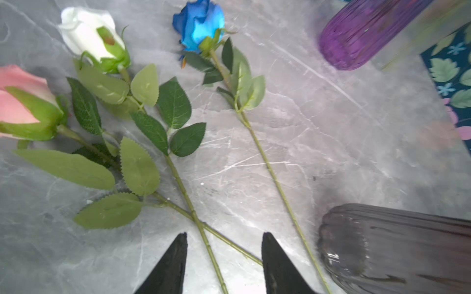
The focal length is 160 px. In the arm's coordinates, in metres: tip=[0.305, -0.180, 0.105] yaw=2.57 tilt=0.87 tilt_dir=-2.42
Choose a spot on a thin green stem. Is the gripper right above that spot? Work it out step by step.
Thin green stem: at (197, 221)
Going straight down, the gripper lands at: (198, 231)
Gap right in the picture ≈ -0.002 m
Gap up in the picture ≈ 0.009 m
Picture right, in the arm's axes = (cos(yaw), sin(yaw)) = (cos(2.57), sin(2.57)) = (-0.841, 0.541)
Picture up, in the arm's axes = (-sin(yaw), cos(yaw)) = (-0.541, -0.841)
Move = gap right × picture right + gap up × picture up = -0.002 × (-0.841, 0.541) + 0.009 × (-0.541, -0.841) = (-0.003, -0.009) m
Target = tip + move = (0.305, -0.180) + (-0.003, -0.009) = (0.302, -0.189) m
Length of the move = √((-0.003)² + (-0.009)²) = 0.009 m
Lined up (within 0.02 m)? 0.009 < 0.02, so yes
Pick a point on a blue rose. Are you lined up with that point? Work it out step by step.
Blue rose: at (200, 18)
Going straight down, the gripper lands at: (198, 231)
Gap right in the picture ≈ -0.020 m
Gap up in the picture ≈ 0.210 m
Picture right, in the arm's axes = (cos(yaw), sin(yaw)) = (cos(2.57), sin(2.57)) = (-0.841, 0.541)
Picture up, in the arm's axes = (-sin(yaw), cos(yaw)) = (-0.541, -0.841)
Move = gap right × picture right + gap up × picture up = -0.020 × (-0.841, 0.541) + 0.210 × (-0.541, -0.841) = (-0.097, -0.187) m
Target = tip + move = (0.305, -0.180) + (-0.097, -0.187) = (0.208, -0.367) m
Length of the move = √((-0.097)² + (-0.187)²) = 0.211 m
Lined up (within 0.02 m)? 0.211 ≥ 0.02, so no
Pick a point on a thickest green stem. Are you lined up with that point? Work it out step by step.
Thickest green stem: at (221, 68)
Going straight down, the gripper lands at: (198, 231)
Gap right in the picture ≈ 0.016 m
Gap up in the picture ≈ 0.189 m
Picture right, in the arm's axes = (cos(yaw), sin(yaw)) = (cos(2.57), sin(2.57)) = (-0.841, 0.541)
Picture up, in the arm's axes = (-sin(yaw), cos(yaw)) = (-0.541, -0.841)
Move = gap right × picture right + gap up × picture up = 0.016 × (-0.841, 0.541) + 0.189 × (-0.541, -0.841) = (-0.116, -0.150) m
Target = tip + move = (0.305, -0.180) + (-0.116, -0.150) = (0.189, -0.330) m
Length of the move = √((-0.116)² + (-0.150)²) = 0.190 m
Lined up (within 0.02 m)? 0.190 ≥ 0.02, so no
